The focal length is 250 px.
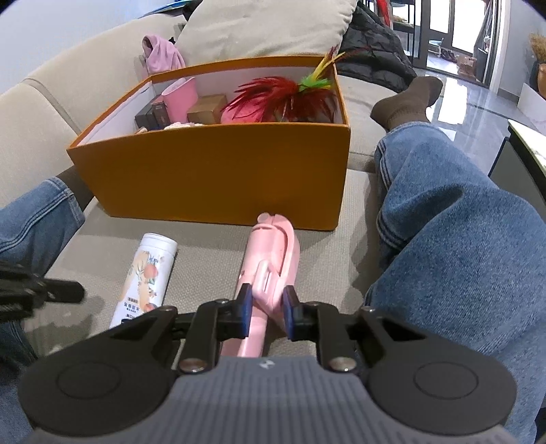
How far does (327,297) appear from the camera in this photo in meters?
0.21

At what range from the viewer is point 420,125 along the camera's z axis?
10.44 inches

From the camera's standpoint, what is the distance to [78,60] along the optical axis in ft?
1.21

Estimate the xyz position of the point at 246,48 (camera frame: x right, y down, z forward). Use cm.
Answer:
(-4.5, -39.5, 45.2)

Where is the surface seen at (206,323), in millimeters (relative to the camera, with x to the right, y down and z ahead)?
(-20, 30, 79)

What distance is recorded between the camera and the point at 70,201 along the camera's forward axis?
0.29m

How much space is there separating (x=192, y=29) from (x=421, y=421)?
75.7cm

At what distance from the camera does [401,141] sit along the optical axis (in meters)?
0.25

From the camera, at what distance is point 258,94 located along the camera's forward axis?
297mm

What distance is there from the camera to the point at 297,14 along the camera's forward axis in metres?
0.43

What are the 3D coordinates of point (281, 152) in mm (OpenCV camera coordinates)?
(11, -59, 185)

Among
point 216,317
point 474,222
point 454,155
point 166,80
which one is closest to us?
point 216,317

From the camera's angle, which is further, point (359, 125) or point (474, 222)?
point (359, 125)

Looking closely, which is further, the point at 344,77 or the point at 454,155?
the point at 344,77

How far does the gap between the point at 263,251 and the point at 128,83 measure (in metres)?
0.58

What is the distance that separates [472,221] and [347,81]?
50.3cm

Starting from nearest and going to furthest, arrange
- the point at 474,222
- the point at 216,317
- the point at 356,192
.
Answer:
the point at 216,317 < the point at 474,222 < the point at 356,192

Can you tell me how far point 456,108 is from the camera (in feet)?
4.21

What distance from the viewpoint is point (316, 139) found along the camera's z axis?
0.560ft

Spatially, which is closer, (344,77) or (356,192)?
(356,192)

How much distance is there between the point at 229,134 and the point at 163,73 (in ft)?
0.89

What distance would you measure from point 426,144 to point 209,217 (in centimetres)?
23.8

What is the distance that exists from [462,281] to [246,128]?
0.551ft
